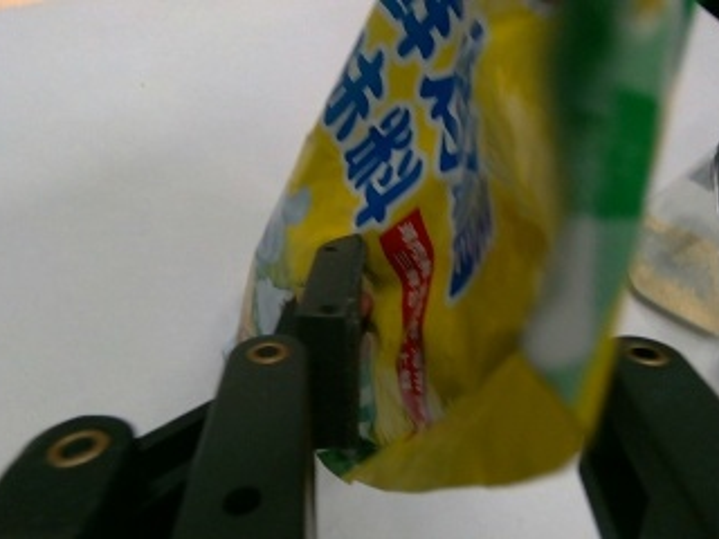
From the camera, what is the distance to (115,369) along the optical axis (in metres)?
0.18

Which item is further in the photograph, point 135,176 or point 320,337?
point 135,176

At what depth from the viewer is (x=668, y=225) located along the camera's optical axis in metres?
0.25

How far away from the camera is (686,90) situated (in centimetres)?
39.3

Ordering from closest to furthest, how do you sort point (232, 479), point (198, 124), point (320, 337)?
point (232, 479) → point (320, 337) → point (198, 124)

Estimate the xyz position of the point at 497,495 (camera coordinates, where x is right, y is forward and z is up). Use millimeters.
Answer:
(55, 192, -90)

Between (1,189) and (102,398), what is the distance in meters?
0.10

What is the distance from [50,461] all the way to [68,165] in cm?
19.5

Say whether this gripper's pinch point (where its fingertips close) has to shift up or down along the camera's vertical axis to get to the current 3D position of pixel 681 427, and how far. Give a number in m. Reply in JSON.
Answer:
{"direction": "down", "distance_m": 0.017}

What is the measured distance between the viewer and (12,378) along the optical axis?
0.17 metres

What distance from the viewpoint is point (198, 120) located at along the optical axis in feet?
0.81

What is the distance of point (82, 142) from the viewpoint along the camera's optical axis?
222 mm

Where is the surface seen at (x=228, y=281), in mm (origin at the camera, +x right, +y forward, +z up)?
(-55, 207, -5)

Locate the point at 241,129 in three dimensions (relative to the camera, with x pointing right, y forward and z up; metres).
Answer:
(-0.060, 0.250, 0.072)

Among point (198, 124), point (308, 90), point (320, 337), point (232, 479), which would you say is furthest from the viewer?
point (308, 90)

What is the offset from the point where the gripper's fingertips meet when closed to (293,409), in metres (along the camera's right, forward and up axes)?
(-0.022, -0.051, -0.015)

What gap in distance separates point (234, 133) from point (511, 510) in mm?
213

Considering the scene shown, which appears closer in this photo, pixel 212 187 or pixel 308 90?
pixel 212 187

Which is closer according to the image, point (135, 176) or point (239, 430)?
point (239, 430)

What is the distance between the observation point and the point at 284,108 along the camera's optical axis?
0.869 feet

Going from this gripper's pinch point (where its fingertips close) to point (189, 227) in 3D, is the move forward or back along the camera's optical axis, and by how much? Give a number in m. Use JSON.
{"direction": "forward", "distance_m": 0.104}

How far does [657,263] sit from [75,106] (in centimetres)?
29.9

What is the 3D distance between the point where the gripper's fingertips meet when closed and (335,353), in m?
0.04

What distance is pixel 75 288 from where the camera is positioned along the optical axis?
18.9 centimetres

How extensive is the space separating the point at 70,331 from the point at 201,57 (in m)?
0.17

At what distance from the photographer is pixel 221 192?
8.98 inches
